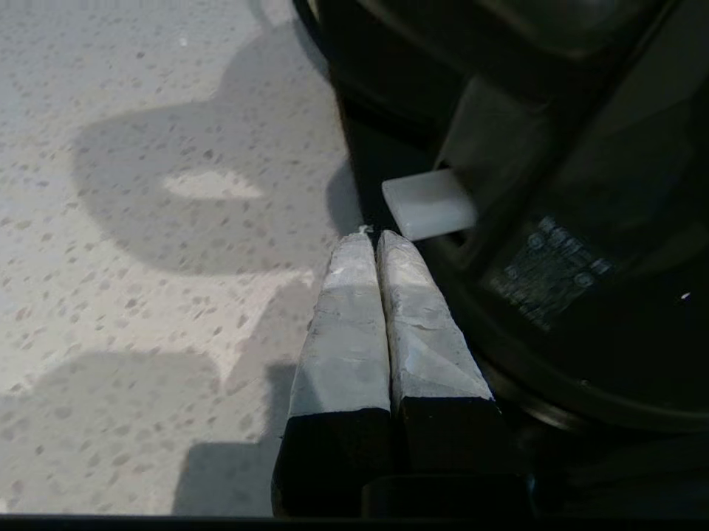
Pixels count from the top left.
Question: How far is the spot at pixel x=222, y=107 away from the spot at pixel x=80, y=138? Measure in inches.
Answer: roughly 2.5in

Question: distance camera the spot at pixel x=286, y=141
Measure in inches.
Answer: roughly 8.3in

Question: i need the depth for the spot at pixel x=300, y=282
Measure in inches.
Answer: roughly 6.9in

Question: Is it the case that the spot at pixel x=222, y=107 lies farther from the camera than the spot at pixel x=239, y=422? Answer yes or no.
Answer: yes

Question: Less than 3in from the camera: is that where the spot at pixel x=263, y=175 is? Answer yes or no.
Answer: no

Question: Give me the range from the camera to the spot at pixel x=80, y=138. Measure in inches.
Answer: roughly 7.6in

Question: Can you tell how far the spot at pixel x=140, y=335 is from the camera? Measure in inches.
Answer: roughly 6.0in

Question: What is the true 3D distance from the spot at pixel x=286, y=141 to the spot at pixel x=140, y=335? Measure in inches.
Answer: roughly 4.1in

